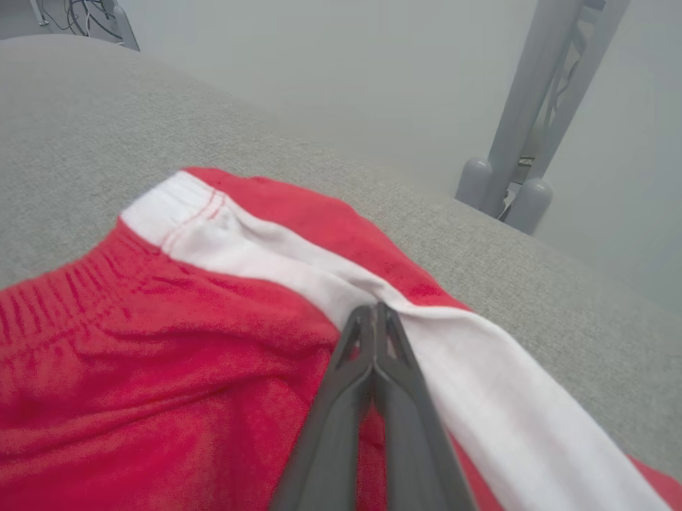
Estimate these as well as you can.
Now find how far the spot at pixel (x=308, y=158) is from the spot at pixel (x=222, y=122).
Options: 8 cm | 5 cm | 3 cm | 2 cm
8 cm
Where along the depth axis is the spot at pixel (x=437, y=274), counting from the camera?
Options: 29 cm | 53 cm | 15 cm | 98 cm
15 cm
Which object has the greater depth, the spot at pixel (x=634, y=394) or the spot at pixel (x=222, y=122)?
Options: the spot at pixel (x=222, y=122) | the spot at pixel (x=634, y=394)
the spot at pixel (x=222, y=122)
